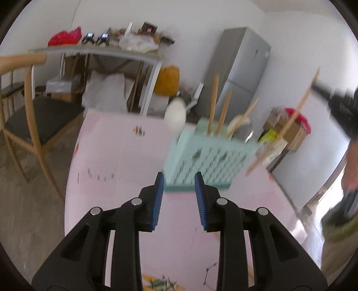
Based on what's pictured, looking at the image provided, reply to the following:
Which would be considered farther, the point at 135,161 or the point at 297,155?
the point at 297,155

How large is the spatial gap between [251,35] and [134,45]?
5.198ft

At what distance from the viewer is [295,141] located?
106.5 centimetres

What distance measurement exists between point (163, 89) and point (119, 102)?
1.842 ft

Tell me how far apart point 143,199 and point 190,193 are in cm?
21.8

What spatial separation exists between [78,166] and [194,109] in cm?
219.9

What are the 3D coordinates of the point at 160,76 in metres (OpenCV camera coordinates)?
(-0.231, -0.801, 1.523)

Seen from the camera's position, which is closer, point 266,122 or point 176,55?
point 266,122

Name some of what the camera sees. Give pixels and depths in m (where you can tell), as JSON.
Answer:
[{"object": "grey fridge", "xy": [237, 67], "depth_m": 1.522}, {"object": "pink table", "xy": [116, 157], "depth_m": 0.292}, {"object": "wooden chair", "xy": [27, 116]}, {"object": "grey table", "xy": [101, 52], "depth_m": 0.636}, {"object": "orange bag", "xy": [168, 80], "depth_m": 1.569}, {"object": "person", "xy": [351, 170]}]

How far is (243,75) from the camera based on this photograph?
5.259 feet

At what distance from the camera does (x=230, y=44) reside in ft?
4.937

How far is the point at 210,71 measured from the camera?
192.7 centimetres

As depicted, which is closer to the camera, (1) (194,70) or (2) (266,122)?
(2) (266,122)

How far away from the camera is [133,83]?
1.327m

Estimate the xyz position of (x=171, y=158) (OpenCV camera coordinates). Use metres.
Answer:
(-0.015, 0.028, 0.244)

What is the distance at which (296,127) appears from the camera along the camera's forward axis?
101.6cm

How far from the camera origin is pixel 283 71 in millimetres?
1350

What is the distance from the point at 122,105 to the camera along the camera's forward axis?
136.5cm
